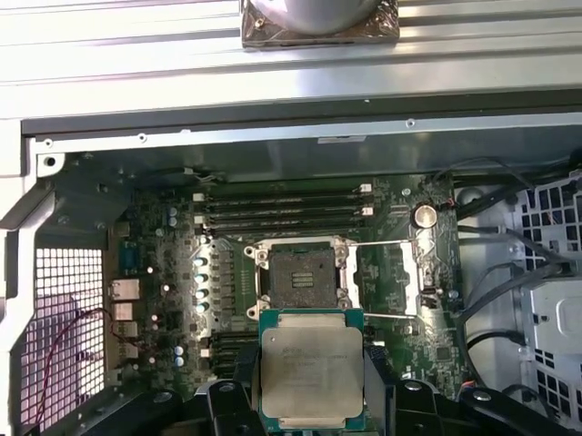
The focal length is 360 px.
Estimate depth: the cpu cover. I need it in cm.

About 32.4 cm.

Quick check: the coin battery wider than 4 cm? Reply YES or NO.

NO

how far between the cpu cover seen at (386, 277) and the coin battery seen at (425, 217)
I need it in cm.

About 6.4 cm.

